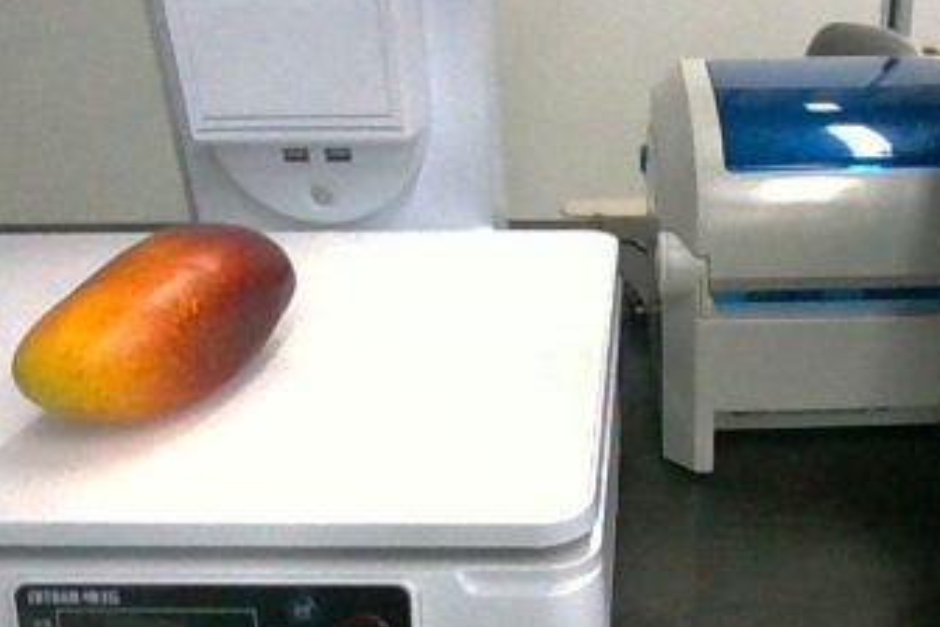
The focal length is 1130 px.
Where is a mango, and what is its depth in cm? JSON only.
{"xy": [149, 323], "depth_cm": 39.4}
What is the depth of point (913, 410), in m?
0.573
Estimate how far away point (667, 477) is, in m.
0.559
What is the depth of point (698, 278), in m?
0.502
